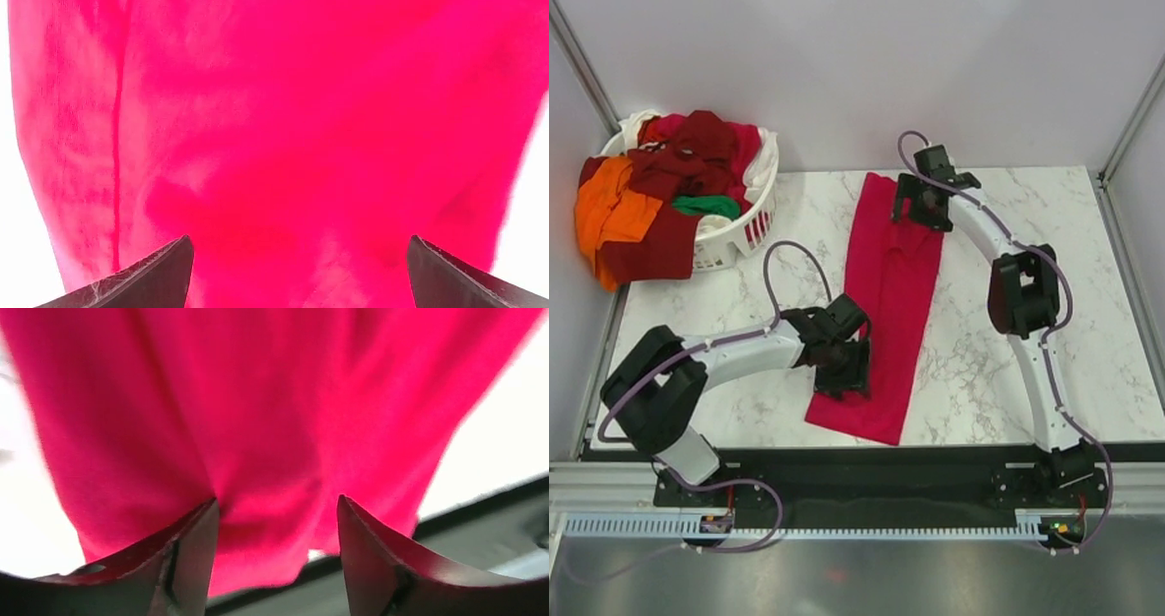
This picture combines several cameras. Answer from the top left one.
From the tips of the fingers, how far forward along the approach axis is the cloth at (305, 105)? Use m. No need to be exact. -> 0.05
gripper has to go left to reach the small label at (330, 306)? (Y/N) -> N
